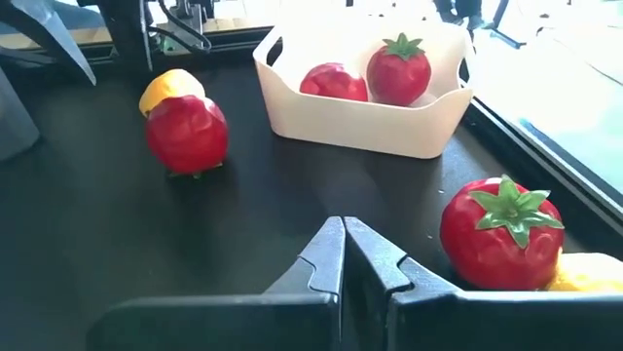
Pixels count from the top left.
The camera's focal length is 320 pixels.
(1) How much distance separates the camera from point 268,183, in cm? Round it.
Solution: 28
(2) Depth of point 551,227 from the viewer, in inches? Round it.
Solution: 7
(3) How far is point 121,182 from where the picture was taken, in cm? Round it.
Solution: 28
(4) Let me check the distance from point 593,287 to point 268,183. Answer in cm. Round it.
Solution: 23
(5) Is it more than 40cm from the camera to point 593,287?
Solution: Nope.
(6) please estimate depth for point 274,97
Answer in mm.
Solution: 288
